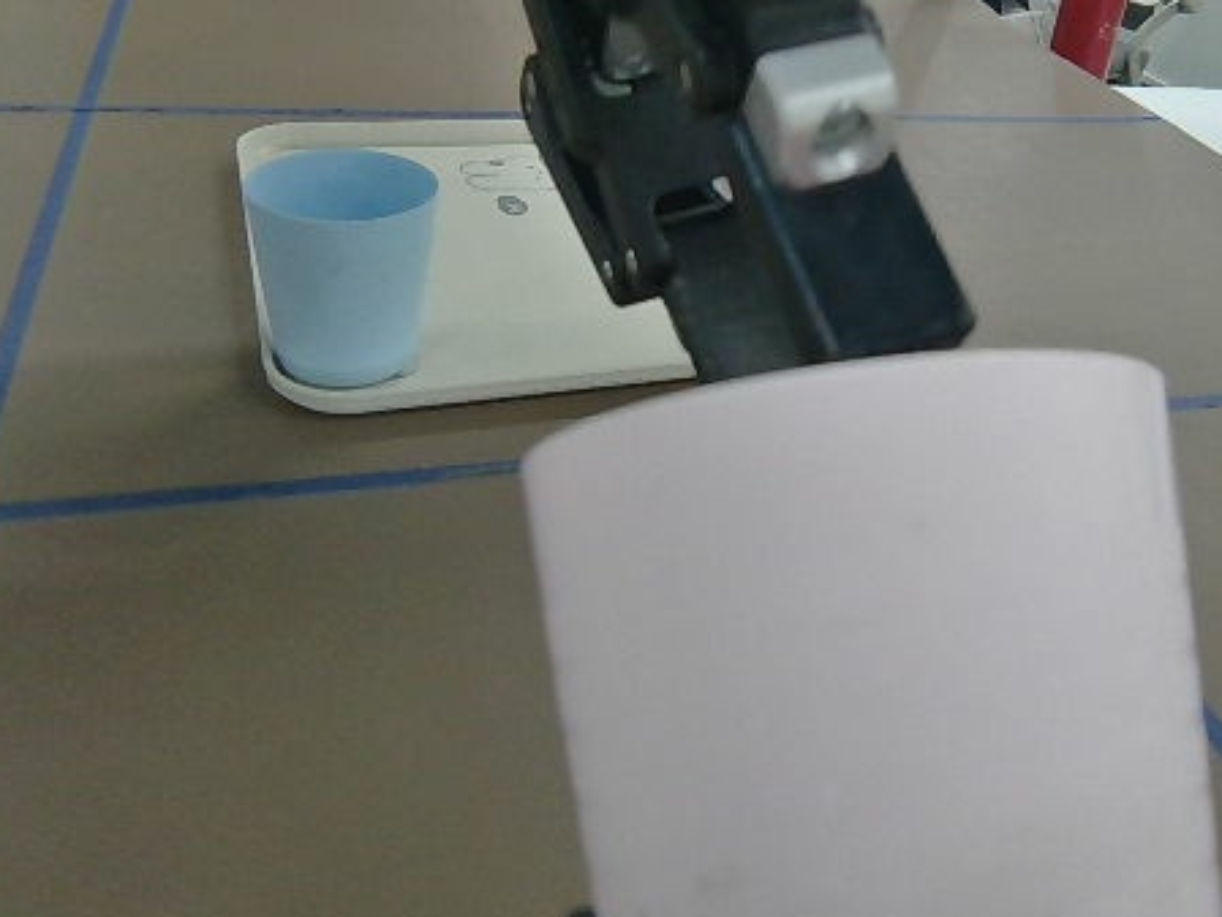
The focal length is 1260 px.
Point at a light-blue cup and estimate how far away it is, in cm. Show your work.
Position in the image: (333, 325)
Edges: (340, 151), (340, 387)
Size in pixels = 387 - 151 = 236 px
Real size ≈ 10.1 cm
Depth = focal length · real size / size in pixels = 1260 · 10.1 / 236 = 53.9 cm
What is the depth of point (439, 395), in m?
0.529
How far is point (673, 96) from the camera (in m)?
0.236
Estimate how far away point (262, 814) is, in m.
0.347
